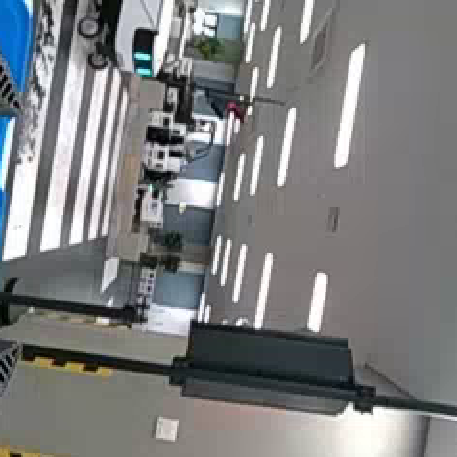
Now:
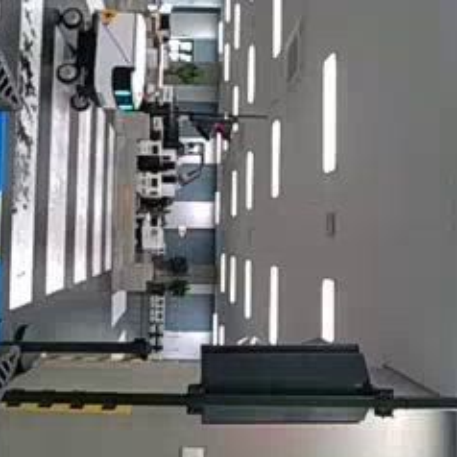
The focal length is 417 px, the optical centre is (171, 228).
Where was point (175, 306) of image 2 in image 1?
[165, 281]
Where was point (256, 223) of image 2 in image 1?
[257, 210]
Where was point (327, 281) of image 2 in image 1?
[320, 274]
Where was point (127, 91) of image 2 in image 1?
[148, 55]
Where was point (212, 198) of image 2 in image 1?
[216, 179]
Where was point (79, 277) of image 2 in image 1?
[75, 239]
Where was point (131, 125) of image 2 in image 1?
[146, 94]
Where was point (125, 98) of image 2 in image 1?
[144, 63]
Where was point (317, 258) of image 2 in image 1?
[315, 251]
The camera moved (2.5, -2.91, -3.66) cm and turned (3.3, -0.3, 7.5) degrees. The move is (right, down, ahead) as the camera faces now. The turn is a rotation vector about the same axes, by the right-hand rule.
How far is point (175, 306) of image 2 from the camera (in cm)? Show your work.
In image 1: (165, 281)
Lens distortion: small
With the camera's turn undone = (165, 281) rotated by (-3.3, 0.3, -7.5) degrees = (176, 306)
Parallax in x = 176 - 175 = 1 px, too small to triangulate
Depth ≈ 1337.0 cm
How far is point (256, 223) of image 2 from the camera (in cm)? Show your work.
In image 1: (257, 210)
Lens distortion: small
With the camera's turn undone = (257, 210) rotated by (-3.3, 0.3, -7.5) degrees = (258, 223)
Parallax in x = 258 - 256 = 2 px, too small to triangulate
Depth ≈ 854.4 cm
